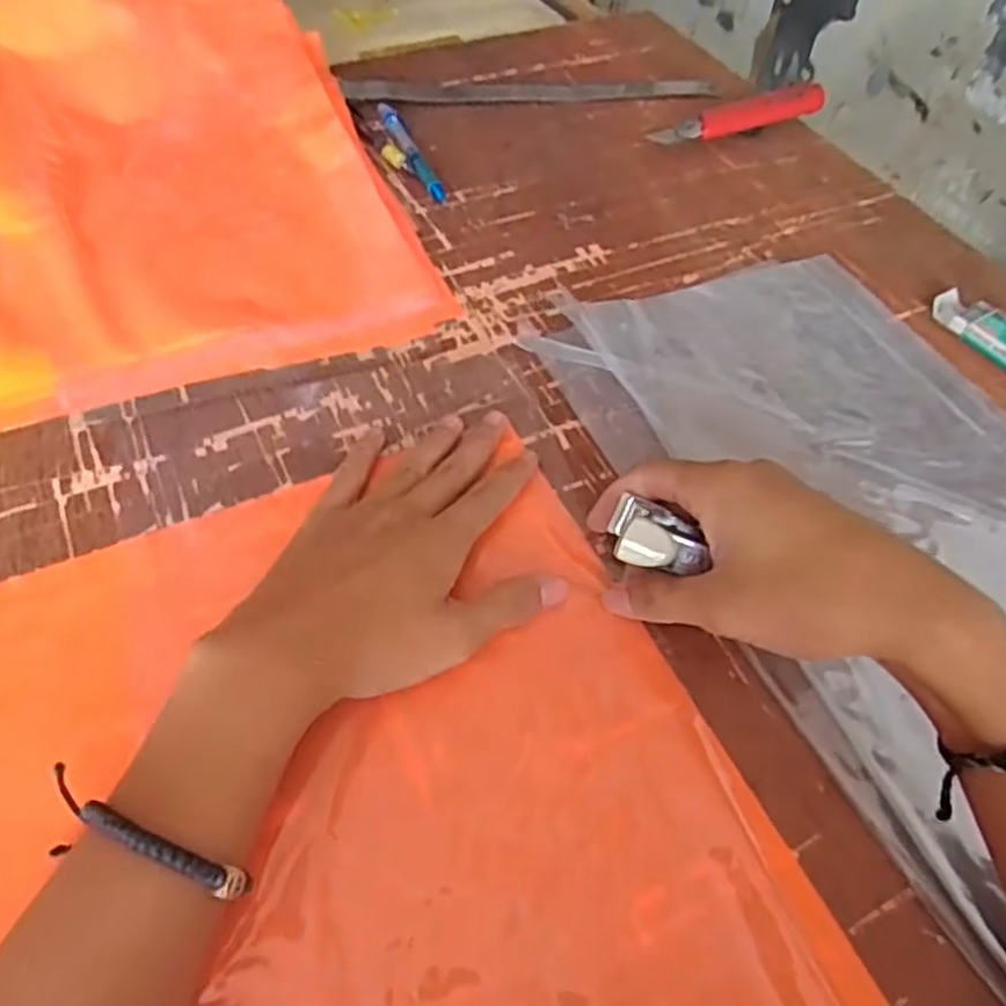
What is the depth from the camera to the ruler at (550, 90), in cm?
63.1
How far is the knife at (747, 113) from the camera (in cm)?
59.8
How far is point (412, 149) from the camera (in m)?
0.555
